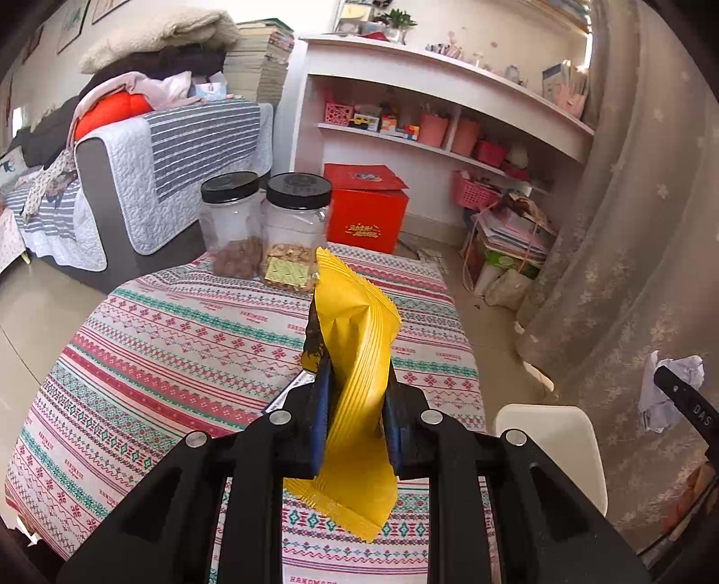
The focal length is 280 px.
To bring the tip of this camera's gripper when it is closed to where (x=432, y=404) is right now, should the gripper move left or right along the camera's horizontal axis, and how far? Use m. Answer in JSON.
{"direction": "right", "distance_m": 0.098}

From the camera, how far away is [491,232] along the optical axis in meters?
0.810

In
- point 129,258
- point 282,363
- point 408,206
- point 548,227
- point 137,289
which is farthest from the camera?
point 408,206

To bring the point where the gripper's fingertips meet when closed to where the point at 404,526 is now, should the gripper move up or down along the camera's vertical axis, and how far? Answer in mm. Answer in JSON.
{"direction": "down", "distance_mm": 191}

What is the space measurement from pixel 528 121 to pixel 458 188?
0.469 m

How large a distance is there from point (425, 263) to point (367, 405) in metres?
0.503

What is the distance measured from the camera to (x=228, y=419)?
257 mm

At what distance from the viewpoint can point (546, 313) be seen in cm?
64.4

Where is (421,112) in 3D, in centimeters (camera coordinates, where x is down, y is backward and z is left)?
(-68.8, -84.5, -25.2)

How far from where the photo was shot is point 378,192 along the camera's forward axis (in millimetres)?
825

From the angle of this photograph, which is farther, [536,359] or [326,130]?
[326,130]

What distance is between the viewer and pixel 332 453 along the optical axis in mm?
84

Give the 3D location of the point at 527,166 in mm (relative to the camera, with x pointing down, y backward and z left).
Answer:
(-505, -829, -671)

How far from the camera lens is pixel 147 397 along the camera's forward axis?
0.242m

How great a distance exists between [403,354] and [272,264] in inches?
9.34

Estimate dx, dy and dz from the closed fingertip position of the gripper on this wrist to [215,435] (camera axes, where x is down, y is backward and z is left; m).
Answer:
(0.111, -0.108, 0.146)

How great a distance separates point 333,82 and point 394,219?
57.9cm

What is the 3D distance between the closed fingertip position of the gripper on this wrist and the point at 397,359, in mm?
248

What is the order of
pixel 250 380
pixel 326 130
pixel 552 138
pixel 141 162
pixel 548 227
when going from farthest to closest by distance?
pixel 326 130 > pixel 548 227 > pixel 552 138 > pixel 141 162 > pixel 250 380

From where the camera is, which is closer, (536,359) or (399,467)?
(399,467)

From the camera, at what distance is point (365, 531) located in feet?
0.268

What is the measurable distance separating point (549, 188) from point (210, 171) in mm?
1217

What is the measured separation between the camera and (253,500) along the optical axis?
0.045 m

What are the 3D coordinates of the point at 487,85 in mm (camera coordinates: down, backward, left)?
(-568, -513, -357)

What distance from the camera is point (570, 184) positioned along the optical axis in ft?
2.315

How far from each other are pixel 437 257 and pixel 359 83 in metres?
0.797

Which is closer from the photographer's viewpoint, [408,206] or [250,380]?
[250,380]
